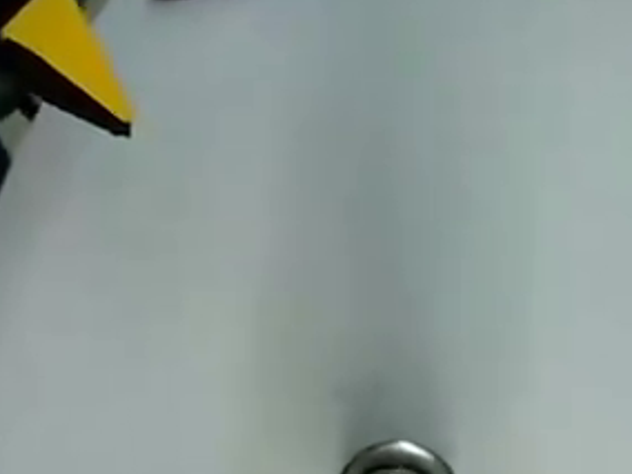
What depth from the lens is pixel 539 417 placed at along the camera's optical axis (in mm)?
133

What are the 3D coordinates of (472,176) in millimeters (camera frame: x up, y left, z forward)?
(25, -62, 181)

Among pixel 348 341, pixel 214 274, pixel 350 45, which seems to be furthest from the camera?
pixel 350 45

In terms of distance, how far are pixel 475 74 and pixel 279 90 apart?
9.3 centimetres

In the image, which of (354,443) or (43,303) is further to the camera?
(43,303)

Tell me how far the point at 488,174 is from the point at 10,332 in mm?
226

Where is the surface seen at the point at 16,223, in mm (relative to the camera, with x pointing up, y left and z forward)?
(13, 163, 220)

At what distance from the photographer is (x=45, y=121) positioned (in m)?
0.26

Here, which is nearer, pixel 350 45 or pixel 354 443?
pixel 354 443

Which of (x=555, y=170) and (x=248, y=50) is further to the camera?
(x=248, y=50)

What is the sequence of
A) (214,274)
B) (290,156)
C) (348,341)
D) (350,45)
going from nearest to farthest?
(348,341) → (214,274) → (290,156) → (350,45)

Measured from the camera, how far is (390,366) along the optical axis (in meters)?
0.15

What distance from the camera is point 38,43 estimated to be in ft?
0.31

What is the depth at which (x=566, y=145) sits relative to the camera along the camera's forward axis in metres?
0.18

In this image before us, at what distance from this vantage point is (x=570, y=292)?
151 mm

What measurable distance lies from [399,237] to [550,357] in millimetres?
70

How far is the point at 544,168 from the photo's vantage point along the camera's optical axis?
17.8 centimetres

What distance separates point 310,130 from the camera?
0.21m

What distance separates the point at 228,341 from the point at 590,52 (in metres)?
0.23

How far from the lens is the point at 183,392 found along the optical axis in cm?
15.9

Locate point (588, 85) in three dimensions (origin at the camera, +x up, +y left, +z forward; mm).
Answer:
(79, -130, 197)

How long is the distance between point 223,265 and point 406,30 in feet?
0.51

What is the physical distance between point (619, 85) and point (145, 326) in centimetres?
24.6
